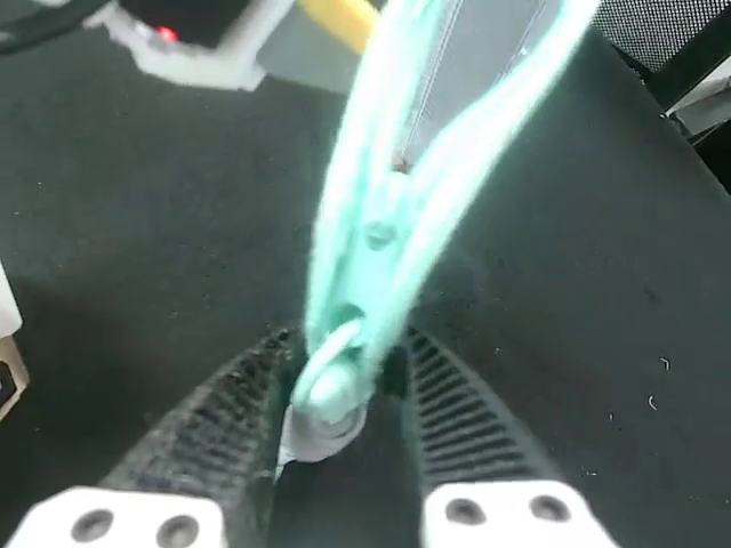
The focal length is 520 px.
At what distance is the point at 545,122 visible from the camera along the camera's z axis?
0.40 m

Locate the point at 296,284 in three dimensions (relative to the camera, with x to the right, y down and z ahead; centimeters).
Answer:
(-3.5, 1.0, 29.0)

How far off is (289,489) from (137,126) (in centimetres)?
21.7

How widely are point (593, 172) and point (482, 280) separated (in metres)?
0.14

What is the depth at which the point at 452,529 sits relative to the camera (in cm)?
7.5

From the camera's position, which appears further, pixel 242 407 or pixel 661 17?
pixel 661 17

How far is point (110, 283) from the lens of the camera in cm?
26.4

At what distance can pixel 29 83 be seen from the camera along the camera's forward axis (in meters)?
0.29

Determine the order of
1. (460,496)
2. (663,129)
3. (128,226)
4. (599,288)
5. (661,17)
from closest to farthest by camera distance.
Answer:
(460,496) < (128,226) < (599,288) < (663,129) < (661,17)

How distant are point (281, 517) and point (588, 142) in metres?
0.34

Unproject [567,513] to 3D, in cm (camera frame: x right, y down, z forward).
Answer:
(3.1, 3.7, 7.7)

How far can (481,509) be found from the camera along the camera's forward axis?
7.7 centimetres

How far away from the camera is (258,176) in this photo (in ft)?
1.02

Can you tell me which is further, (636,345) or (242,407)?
(636,345)

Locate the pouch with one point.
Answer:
[457,127]

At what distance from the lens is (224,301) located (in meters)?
0.28

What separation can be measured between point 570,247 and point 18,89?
0.35 metres

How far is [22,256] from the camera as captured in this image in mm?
258
